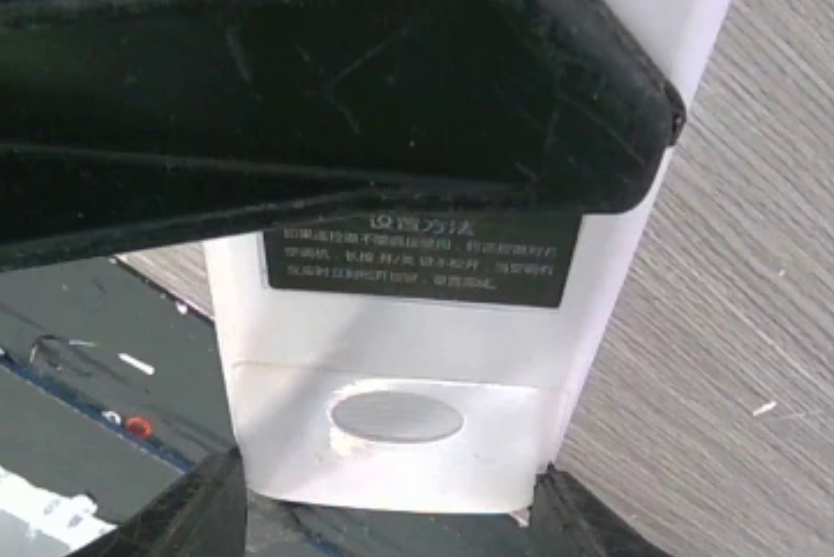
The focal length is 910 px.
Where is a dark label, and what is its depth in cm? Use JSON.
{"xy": [444, 257], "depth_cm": 10.7}
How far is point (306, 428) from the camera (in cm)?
13.4
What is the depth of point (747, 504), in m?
0.342
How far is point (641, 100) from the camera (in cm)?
7.9
